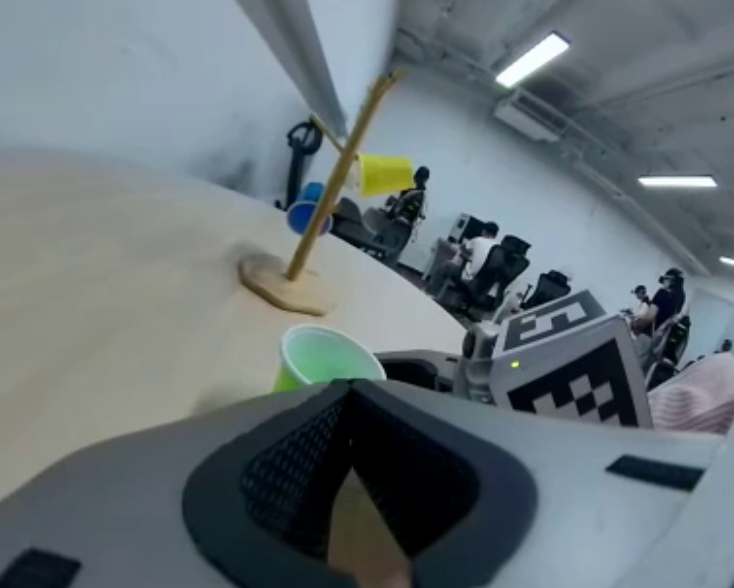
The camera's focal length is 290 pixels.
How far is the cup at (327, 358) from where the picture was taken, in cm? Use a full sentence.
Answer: Seen from the camera, the cup at (327, 358) lies at a depth of 22.0 cm.
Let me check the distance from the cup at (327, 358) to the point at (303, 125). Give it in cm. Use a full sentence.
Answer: The estimated distance from the point at (303, 125) to the cup at (327, 358) is 133.7 cm.
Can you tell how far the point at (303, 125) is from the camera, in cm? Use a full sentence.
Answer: The distance from the camera to the point at (303, 125) is 121.9 cm.
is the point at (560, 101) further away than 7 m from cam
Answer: Nope.
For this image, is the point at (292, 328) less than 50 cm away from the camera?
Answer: Yep.
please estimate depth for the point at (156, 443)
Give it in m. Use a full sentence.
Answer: The estimated depth of the point at (156, 443) from the camera is 0.065 m.
